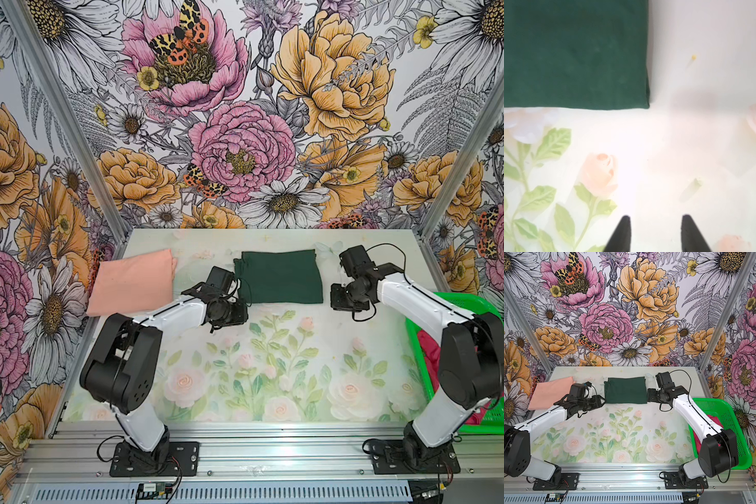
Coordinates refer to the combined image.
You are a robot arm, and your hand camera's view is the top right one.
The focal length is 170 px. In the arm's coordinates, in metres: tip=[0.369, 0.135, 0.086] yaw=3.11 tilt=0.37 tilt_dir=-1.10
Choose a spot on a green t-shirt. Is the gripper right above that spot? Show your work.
Green t-shirt: at (528, 36)
Spot straight below the gripper: (672, 162)
Offset right in the image ≈ -0.152 m
Offset up in the image ≈ 0.121 m
Image right, in the arm's axes = (cos(yaw), sin(yaw)) = (cos(3.11), sin(3.11)) = (-1.000, 0.032)
Image up, in the arm's axes = (-sin(yaw), cos(yaw)) = (-0.032, -1.000)
Move = offset right × image right + offset up × image up = -0.152 × (-1.000, 0.032) + 0.121 × (-0.032, -1.000) = (0.148, -0.126) m
Goal = tip + move = (0.369, 0.135) + (0.148, -0.126) = (0.517, 0.009) m
Length of the move = √(0.148² + (-0.126)²) = 0.194 m
Lined up (within 0.02 m)? 0.194 ≥ 0.02, so no
